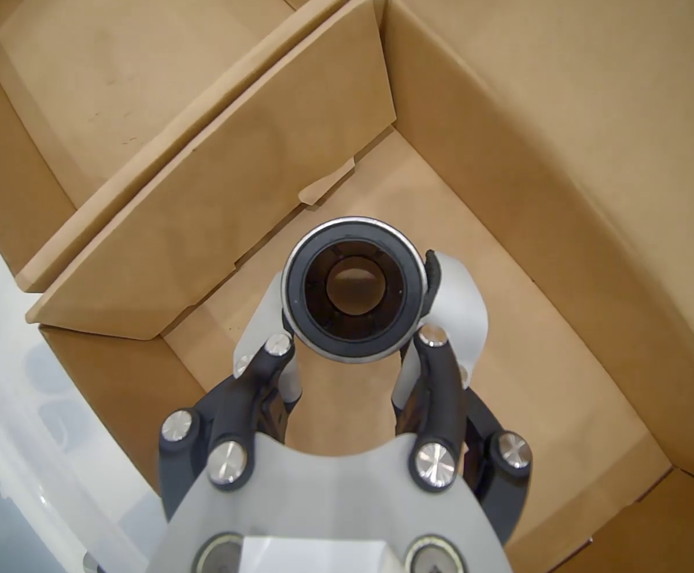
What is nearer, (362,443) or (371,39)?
(371,39)

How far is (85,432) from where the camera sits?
7.48 inches

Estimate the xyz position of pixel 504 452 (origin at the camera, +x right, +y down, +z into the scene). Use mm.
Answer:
(39, 41, 68)

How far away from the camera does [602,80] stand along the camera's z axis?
7.4cm

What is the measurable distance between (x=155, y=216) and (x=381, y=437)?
0.170m

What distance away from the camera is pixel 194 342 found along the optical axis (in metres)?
0.179

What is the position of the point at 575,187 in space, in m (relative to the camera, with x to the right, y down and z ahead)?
(0.078, -0.034, 0.089)

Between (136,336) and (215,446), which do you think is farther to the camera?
(136,336)

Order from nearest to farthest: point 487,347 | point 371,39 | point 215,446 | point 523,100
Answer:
point 215,446 < point 523,100 < point 371,39 < point 487,347

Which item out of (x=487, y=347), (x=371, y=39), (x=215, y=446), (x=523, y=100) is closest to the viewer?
(x=215, y=446)

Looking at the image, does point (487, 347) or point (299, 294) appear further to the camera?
point (487, 347)

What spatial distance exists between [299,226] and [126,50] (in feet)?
0.585

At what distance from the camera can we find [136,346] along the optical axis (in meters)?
0.160

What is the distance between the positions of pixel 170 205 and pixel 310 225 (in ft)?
0.243

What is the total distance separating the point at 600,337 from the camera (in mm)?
135

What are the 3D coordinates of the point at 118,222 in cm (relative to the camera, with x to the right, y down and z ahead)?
(-9.6, -2.6, 11.0)

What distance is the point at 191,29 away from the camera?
6.46 inches

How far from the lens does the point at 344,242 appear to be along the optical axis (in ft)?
0.316

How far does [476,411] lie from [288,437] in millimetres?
135

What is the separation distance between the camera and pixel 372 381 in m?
0.169

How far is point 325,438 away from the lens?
0.174 metres

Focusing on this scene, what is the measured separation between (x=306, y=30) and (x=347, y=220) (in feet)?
0.268

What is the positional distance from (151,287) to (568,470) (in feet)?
0.869
